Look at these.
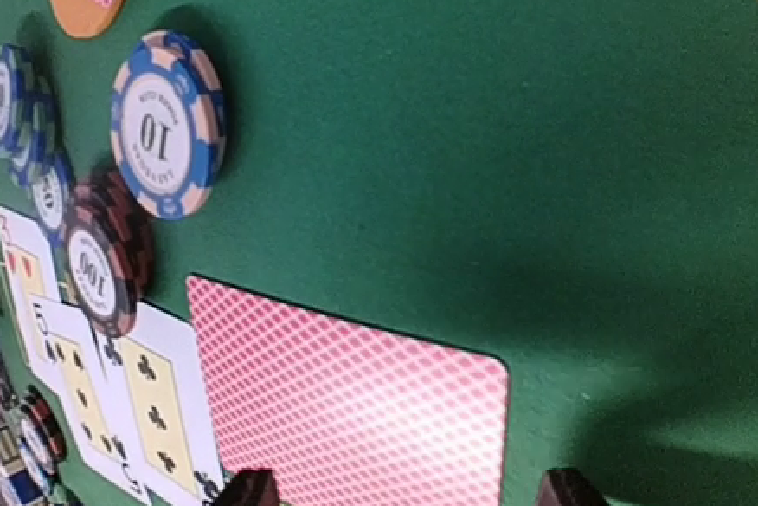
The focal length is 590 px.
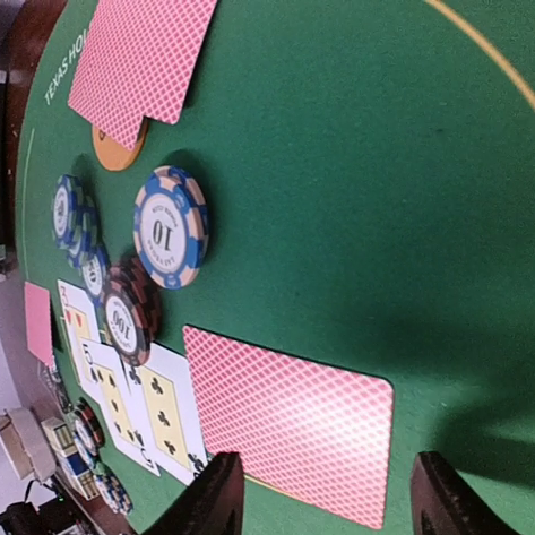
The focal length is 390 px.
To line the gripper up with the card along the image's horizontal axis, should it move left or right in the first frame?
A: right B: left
B
